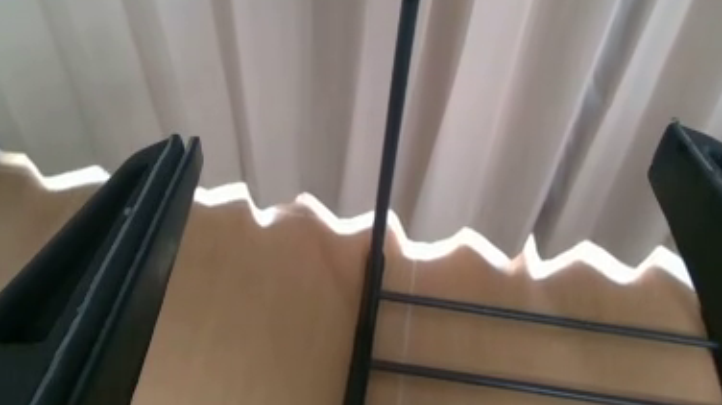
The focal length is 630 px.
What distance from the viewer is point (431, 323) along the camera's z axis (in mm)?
1326

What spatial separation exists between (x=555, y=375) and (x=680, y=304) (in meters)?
0.373

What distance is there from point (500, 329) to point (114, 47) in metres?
0.964

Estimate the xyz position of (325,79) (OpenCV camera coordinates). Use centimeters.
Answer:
(-6.8, -23.6, 120.2)

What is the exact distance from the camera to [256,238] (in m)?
1.464

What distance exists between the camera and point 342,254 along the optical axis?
1.446 meters

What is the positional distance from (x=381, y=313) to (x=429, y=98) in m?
0.467

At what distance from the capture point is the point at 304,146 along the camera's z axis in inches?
53.63

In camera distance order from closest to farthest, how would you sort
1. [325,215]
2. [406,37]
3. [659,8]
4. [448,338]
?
[406,37]
[659,8]
[448,338]
[325,215]

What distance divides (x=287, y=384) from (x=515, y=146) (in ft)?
2.090

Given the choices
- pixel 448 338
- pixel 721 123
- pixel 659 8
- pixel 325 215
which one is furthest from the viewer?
pixel 325 215

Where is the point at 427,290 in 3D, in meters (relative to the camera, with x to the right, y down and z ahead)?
(0.145, 0.191, 1.383)

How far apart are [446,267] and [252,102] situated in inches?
22.27

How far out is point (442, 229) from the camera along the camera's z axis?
1.421m

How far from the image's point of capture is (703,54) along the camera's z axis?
40.39 inches

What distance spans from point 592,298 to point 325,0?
0.864 m

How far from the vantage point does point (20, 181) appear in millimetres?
1566

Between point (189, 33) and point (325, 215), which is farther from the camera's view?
point (325, 215)

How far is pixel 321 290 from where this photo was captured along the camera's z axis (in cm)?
137.0

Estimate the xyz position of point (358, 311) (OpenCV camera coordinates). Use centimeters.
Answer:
(-0.5, 22.9, 133.6)

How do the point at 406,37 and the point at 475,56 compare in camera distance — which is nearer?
the point at 406,37

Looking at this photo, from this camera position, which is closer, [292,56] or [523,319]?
[292,56]

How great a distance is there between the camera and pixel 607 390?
1236 mm
